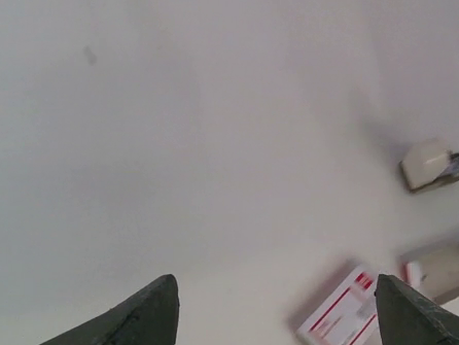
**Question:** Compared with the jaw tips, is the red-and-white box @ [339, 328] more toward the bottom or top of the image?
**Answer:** The red-and-white box @ [339, 328] is nearer the bottom of the image than the jaw tips.

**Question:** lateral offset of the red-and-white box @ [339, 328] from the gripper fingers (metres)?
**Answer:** Just about 0.037 m to the right.

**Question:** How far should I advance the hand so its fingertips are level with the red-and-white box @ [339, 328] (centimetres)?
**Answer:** 5.0 cm ahead.

